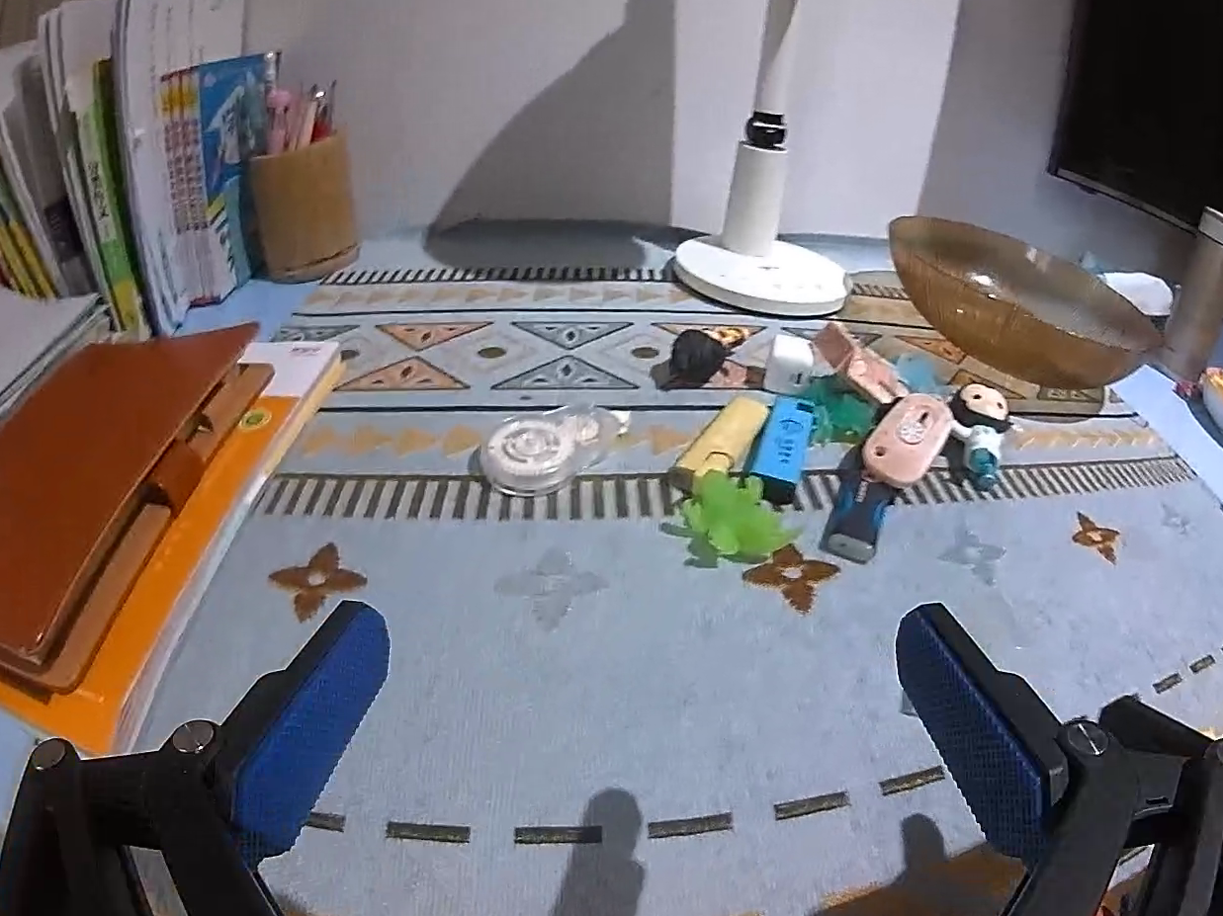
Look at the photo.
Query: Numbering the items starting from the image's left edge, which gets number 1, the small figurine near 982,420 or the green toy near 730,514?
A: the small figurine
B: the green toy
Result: B: the green toy
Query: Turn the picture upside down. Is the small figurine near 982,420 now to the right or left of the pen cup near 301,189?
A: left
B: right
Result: A: left
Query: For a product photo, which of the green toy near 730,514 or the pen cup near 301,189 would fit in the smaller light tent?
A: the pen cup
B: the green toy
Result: B: the green toy
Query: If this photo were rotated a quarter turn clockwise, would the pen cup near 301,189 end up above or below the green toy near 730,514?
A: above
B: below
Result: A: above
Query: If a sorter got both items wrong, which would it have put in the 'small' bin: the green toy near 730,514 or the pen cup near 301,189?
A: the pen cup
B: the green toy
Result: A: the pen cup
